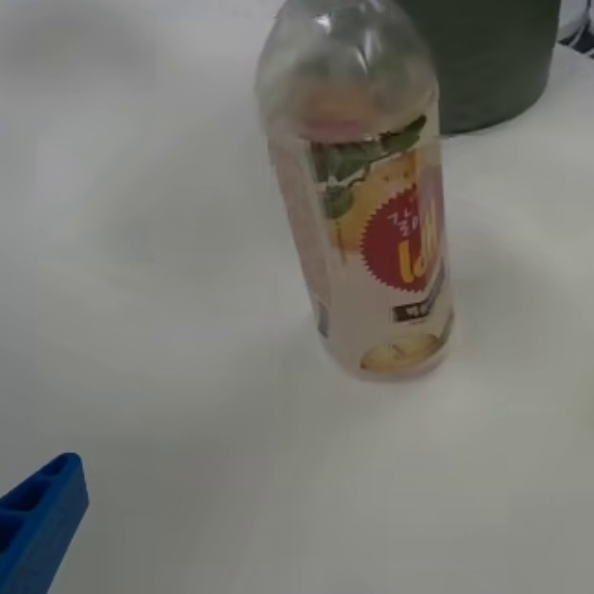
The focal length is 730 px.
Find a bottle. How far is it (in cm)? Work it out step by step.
Pixel: (356, 200)
Endpoints: (269, 145), (439, 121)
Size in pixels = sqrt((439 - 269)^2 + (145 - 121)^2) = 172 px
Physical size ≈ 6.3 cm
Distance from the camera = focal length * physical size / size in pixels = 730 * 6.3 / 172 = 26.7 cm
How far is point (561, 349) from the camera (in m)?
0.347
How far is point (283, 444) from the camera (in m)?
0.330
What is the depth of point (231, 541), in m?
0.299
